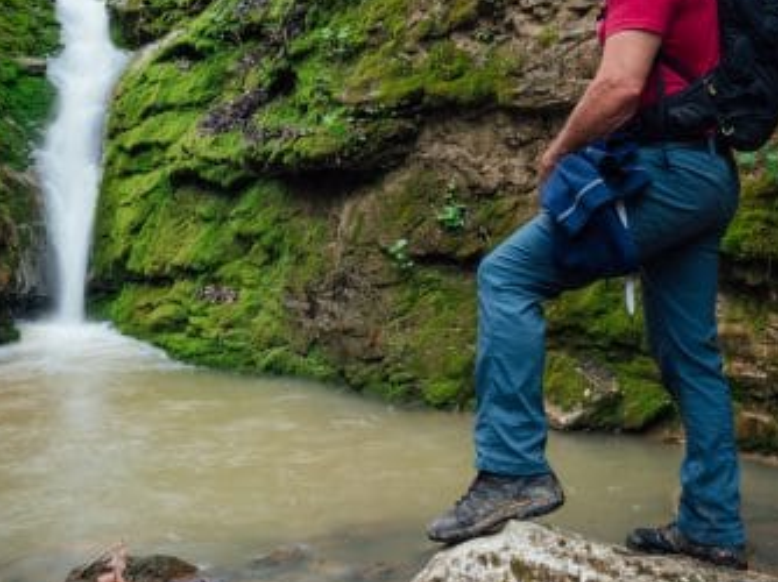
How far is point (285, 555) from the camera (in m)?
3.697
